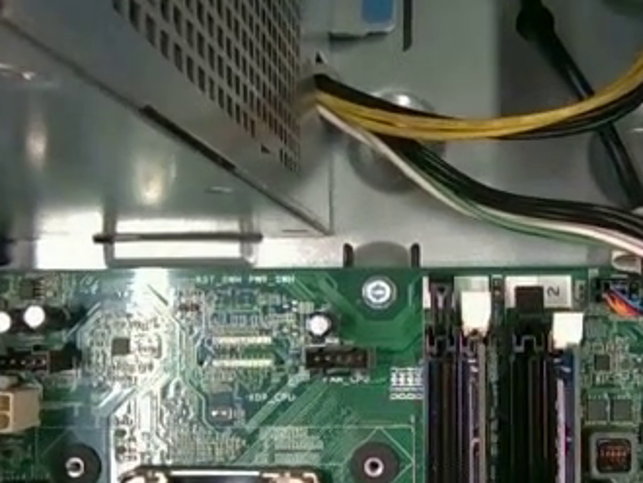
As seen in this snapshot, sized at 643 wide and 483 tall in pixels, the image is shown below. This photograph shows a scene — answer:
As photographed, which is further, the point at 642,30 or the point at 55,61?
the point at 642,30

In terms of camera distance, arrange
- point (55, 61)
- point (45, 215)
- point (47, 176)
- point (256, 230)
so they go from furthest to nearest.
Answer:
point (256, 230) → point (45, 215) → point (47, 176) → point (55, 61)

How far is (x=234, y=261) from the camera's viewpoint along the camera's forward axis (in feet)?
0.662

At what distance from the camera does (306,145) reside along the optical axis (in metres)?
0.176

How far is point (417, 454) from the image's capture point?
0.609 ft

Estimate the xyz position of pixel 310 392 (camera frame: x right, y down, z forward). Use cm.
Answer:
(-0.2, 3.8, 19.2)

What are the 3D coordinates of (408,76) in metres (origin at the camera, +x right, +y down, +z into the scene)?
(0.023, -0.043, 0.207)

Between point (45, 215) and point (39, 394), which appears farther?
point (39, 394)

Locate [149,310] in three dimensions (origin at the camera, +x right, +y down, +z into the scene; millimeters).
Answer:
(-43, 18, 201)

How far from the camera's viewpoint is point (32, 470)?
201mm

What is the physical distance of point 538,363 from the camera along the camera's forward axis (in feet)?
0.563

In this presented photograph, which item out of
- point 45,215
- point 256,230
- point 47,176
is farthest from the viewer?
point 256,230

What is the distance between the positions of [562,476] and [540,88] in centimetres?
9.9

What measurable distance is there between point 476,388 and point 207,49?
0.105m

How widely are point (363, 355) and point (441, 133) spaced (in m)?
0.057

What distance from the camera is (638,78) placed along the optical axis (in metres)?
0.153

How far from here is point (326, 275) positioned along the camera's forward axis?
195 millimetres

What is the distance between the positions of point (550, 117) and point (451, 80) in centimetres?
4.9

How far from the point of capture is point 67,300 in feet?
0.671

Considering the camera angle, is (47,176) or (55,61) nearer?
(55,61)

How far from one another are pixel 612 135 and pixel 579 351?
0.057 m

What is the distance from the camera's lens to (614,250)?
0.183m

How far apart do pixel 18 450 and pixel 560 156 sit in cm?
15.7
